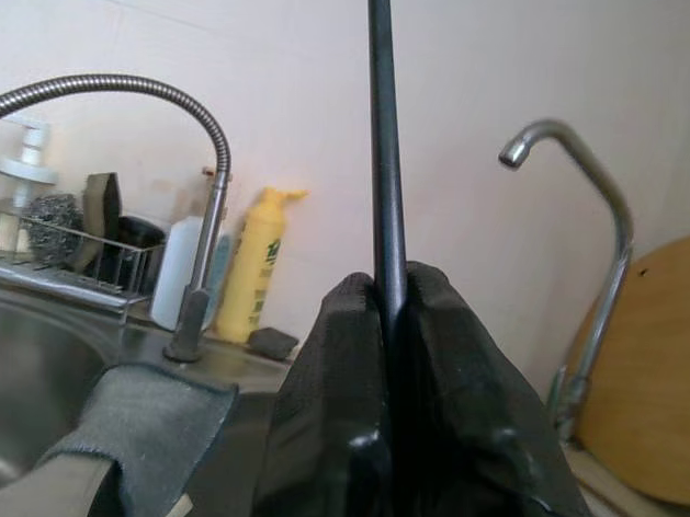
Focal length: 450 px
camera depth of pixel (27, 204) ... 503 mm.
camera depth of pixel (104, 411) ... 314 mm.
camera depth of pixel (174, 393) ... 366 mm.
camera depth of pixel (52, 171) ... 507 mm.
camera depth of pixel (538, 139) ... 404 mm.
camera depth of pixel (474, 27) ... 561 mm.
